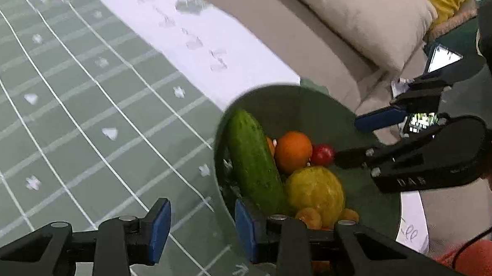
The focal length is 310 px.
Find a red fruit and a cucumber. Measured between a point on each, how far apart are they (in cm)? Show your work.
Red fruit: pixel (323, 152), depth ≈ 32.2 cm
Cucumber: pixel (254, 167), depth ≈ 26.2 cm
Difference in the image plane ≈ 8.8 cm
Depth difference = 32.2 − 26.2 = 6.0 cm
Distance = √(difference in the image plane² + depth difference²) = √(8.8² + 6.0²) = 10.7 cm
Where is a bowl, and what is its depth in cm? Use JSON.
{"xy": [282, 107], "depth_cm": 31.6}
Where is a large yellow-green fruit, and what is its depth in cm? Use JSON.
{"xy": [317, 188], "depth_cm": 27.0}
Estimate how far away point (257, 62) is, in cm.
44.2
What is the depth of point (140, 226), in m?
0.108
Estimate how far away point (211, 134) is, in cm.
35.1
